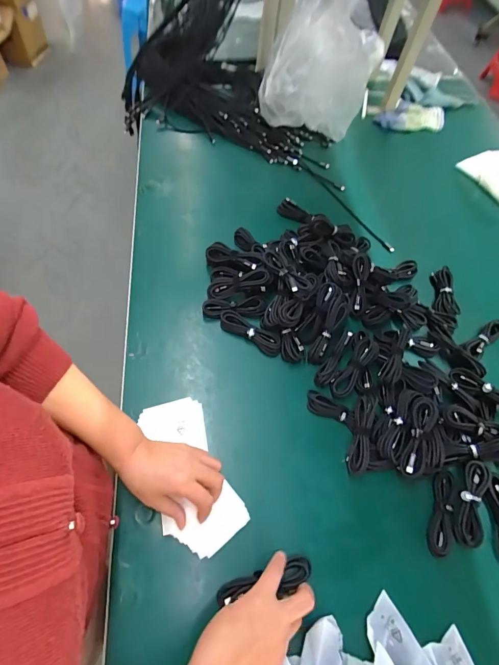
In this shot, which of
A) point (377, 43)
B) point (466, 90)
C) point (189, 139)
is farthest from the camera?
point (466, 90)

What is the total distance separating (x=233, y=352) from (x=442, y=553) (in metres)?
0.40

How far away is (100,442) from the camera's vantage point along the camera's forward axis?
0.39 meters

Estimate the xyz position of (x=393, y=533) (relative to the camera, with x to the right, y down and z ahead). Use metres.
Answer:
(0.196, 0.274, 0.480)

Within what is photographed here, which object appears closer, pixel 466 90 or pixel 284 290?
pixel 284 290

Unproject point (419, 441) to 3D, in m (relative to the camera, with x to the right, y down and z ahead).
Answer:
(0.241, 0.155, 0.501)

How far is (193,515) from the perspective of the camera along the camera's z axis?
453 mm

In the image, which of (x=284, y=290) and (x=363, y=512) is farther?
(x=284, y=290)

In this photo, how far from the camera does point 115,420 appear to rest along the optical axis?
0.40 m

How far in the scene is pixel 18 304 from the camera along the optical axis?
1.109 ft

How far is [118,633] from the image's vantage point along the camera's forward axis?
0.40 metres

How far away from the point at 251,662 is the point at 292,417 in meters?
0.29

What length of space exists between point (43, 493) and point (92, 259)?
187.8cm

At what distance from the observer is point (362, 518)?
487 mm

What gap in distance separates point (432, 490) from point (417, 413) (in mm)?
111

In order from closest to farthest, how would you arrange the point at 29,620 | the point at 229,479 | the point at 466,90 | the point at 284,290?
1. the point at 29,620
2. the point at 229,479
3. the point at 284,290
4. the point at 466,90

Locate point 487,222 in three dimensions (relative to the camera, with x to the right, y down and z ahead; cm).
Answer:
(58.8, -27.3, 87.1)

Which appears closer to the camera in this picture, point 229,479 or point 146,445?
point 146,445

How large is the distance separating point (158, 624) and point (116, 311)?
178.3 centimetres

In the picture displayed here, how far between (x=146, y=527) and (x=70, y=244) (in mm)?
1776

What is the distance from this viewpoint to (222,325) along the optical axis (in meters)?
0.59

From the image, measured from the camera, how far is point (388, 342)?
61.1 cm

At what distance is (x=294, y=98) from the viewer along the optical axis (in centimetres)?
75.9
